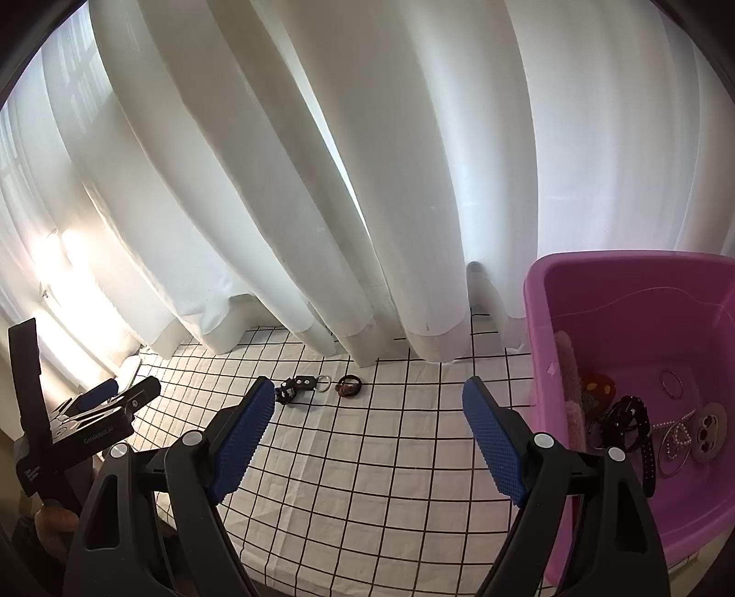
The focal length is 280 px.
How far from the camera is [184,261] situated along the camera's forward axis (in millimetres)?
419

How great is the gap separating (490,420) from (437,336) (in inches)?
9.80

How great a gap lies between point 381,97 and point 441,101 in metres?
0.083

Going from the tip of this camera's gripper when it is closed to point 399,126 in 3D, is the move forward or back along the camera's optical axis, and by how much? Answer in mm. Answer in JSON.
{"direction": "forward", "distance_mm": 49}

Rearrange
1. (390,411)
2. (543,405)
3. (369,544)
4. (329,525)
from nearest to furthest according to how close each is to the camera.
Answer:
(543,405), (369,544), (329,525), (390,411)

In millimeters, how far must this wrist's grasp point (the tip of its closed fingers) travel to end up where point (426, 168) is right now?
178

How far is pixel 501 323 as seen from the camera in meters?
0.349

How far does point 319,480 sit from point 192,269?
406 mm

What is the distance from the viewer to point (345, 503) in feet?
0.933

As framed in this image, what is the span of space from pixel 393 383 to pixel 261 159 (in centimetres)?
31.8

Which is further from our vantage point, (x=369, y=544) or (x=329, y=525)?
(x=329, y=525)

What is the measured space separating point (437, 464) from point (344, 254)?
0.864ft

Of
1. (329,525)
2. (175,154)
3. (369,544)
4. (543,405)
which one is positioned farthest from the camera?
(329,525)

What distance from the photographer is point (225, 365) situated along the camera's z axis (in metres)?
0.517

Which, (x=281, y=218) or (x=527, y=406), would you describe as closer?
(x=281, y=218)

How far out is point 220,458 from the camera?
0.220 feet

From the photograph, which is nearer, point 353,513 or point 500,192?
point 500,192

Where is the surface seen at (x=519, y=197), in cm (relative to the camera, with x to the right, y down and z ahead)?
(13.0, -9.9, 20.5)

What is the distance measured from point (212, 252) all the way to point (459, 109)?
1.485 feet

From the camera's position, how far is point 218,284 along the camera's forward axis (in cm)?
48.6

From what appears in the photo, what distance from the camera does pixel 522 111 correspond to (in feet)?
0.493

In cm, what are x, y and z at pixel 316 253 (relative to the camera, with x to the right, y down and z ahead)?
(-5.6, -6.2, 29.3)

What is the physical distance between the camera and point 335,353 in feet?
1.476

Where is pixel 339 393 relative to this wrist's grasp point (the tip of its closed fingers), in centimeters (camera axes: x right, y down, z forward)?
(-4.3, 7.7, 25.6)

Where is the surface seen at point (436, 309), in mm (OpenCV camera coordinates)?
(73, -3, 303)

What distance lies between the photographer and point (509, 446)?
0.072m

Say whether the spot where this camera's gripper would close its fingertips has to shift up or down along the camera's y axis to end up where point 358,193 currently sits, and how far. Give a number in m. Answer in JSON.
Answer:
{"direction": "up", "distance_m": 0.136}
